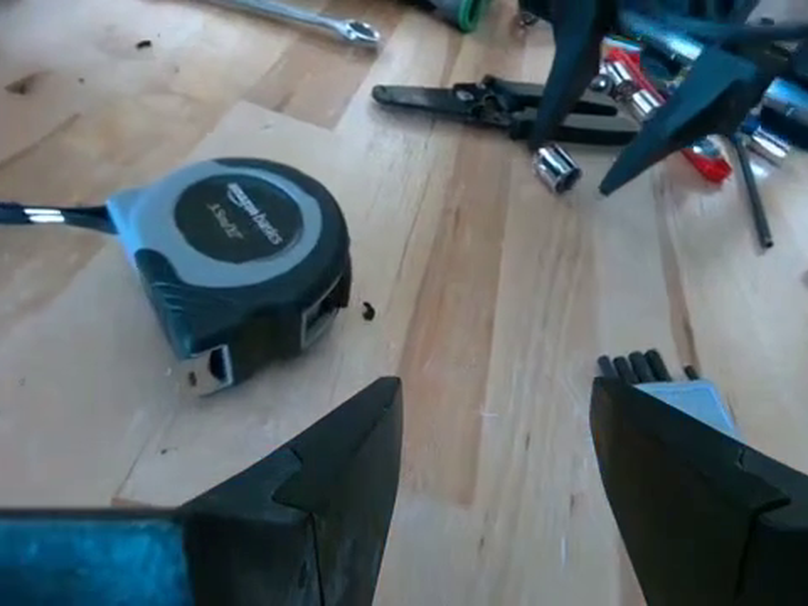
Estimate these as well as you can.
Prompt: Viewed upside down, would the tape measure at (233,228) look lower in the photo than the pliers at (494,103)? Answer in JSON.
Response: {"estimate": "no"}

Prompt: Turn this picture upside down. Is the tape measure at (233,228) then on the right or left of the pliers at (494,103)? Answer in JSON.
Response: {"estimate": "right"}

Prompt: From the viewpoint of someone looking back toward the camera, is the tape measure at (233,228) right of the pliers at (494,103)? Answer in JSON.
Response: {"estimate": "yes"}

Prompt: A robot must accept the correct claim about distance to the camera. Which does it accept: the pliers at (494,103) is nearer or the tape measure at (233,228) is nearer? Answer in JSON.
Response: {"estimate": "the tape measure is nearer"}

